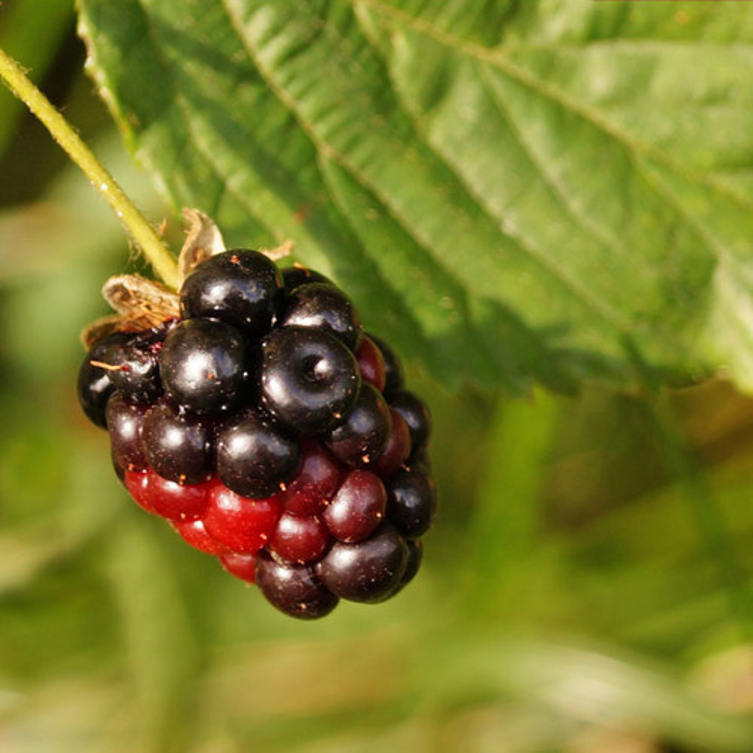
For the spot at pixel (155, 30) and the ripening blackberry at (268, 432), whose distance to the camera is larger?
(A) the ripening blackberry at (268, 432) (B) the spot at pixel (155, 30)
=> (B) the spot at pixel (155, 30)
What's the camera's distance to the spot at pixel (283, 82)?
(A) 25 mm (B) 51 mm (C) 105 mm
=> (C) 105 mm
How far does the camera sit from the spot at pixel (476, 110)?
(A) 52 mm (B) 111 mm
=> (B) 111 mm
How far is it from the spot at pixel (369, 17) over to the ripening blackberry at (268, 432)?
(A) 66 mm (B) 42 mm
=> (B) 42 mm
distance camera the spot at pixel (369, 17)
(A) 53 mm (B) 220 mm (C) 446 mm (D) 108 mm
=> (D) 108 mm
